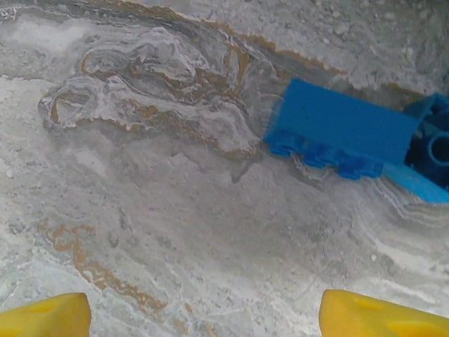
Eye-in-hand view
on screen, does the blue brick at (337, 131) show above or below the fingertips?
In the picture, the blue brick at (337, 131) is above the fingertips.
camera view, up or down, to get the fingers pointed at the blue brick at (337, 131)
Looks like up.
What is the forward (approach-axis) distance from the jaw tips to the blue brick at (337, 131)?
It's 1.7in.
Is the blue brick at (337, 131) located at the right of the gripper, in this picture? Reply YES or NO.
YES
